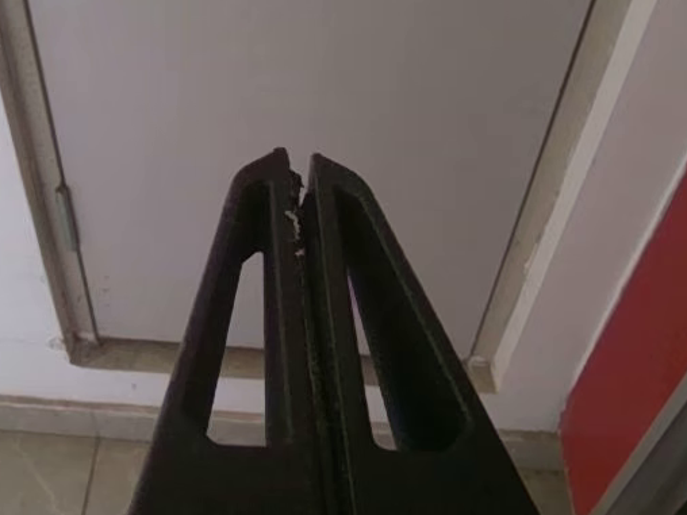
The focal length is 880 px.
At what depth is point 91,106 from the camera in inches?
34.61

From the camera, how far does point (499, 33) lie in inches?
32.37

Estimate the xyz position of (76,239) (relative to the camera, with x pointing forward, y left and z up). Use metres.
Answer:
(1.035, 0.320, 0.022)

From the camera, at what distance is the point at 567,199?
960 millimetres

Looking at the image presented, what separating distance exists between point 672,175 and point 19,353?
0.825m

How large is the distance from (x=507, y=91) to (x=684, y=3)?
6.74 inches

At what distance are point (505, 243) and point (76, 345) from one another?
1.894 ft

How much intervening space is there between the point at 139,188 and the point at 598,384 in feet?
1.913

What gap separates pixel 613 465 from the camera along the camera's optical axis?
3.426 ft

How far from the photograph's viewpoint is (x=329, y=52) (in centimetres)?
83.3

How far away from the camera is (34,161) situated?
36.56 inches

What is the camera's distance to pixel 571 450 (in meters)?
1.174

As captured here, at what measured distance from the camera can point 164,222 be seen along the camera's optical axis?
101.0 cm

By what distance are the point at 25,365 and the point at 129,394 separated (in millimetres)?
151

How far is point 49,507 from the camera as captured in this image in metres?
1.222

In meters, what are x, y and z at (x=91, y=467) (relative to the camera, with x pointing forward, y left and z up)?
(1.265, 0.367, -0.303)

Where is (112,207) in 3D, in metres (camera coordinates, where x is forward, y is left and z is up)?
(0.995, 0.265, 0.059)

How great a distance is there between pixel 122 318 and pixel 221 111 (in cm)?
39.2
